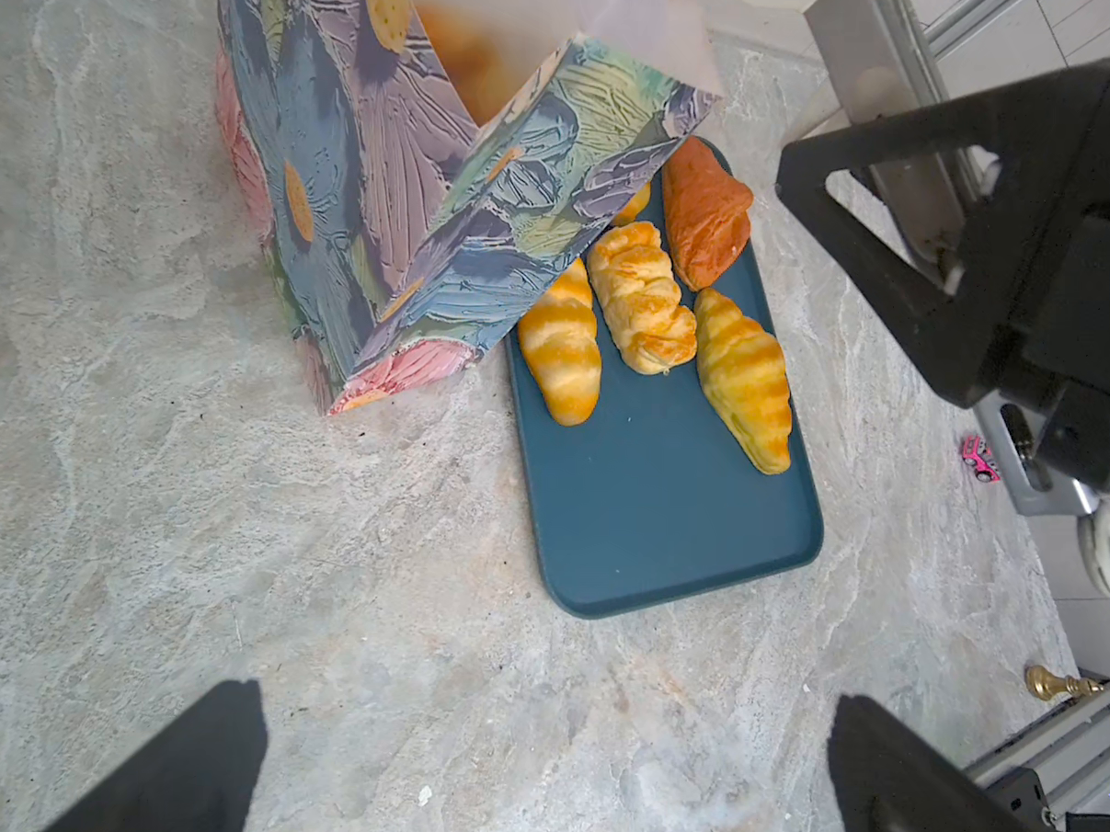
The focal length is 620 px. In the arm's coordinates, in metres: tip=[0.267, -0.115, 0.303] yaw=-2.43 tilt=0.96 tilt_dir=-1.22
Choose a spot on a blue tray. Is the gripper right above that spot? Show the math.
Blue tray: pixel (662, 519)
Going straight down, the gripper lands at: (298, 664)
Gap right in the image: about 0.244 m
Gap up in the image: about 0.087 m
Image right, in the arm's axes = (cos(yaw), sin(yaw)) = (cos(-2.43), sin(-2.43)) = (-0.757, -0.653)
Image up, in the arm's axes = (-sin(yaw), cos(yaw)) = (0.653, -0.757)
Move = gap right * image right + gap up * image up = 0.244 * (-0.757, -0.653) + 0.087 * (0.653, -0.757) = (-0.128, -0.225) m
Goal = tip + move = (0.267, -0.115) + (-0.128, -0.225) = (0.139, -0.340) m
Length of the move = sqrt((-0.128)^2 + (-0.225)^2) = 0.259 m
Lined up (within 0.02 m)? 0.259 >= 0.02, so no
